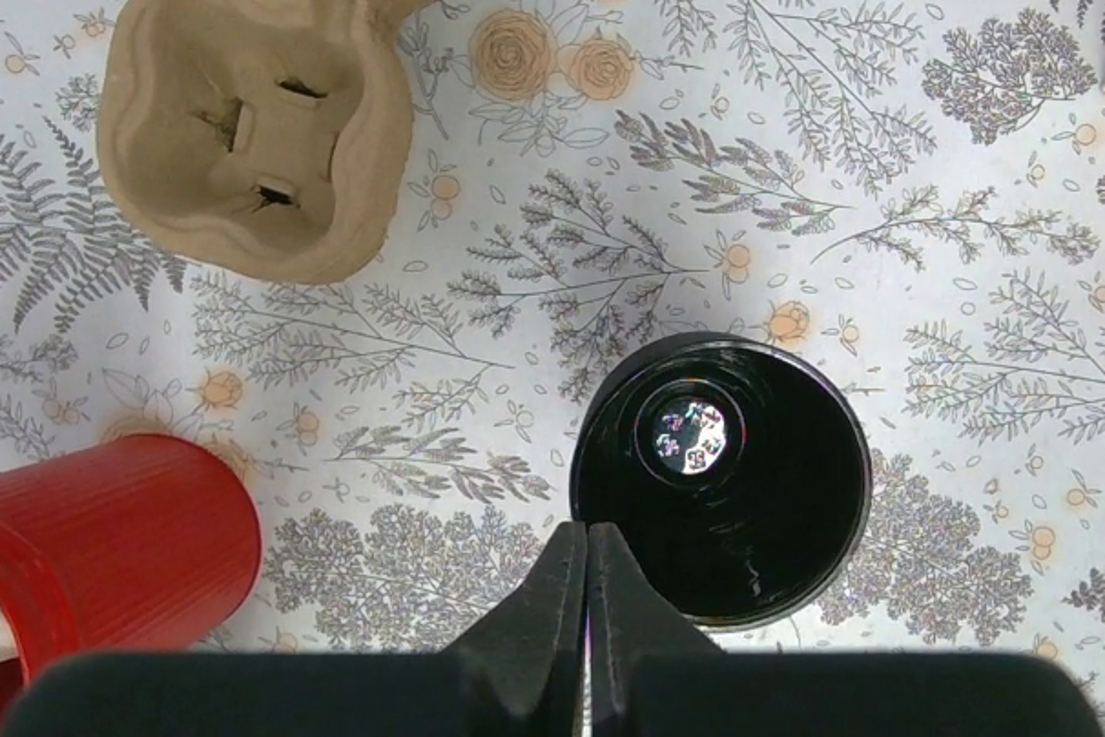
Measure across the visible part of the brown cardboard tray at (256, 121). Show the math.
True size ≈ 11.2 cm
Edges: (102, 90), (411, 141)
Size in the image = sqrt((411 - 102)^2 + (141 - 90)^2) = 313 px
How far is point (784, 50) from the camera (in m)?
0.35
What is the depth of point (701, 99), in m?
0.35
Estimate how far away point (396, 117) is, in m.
0.29
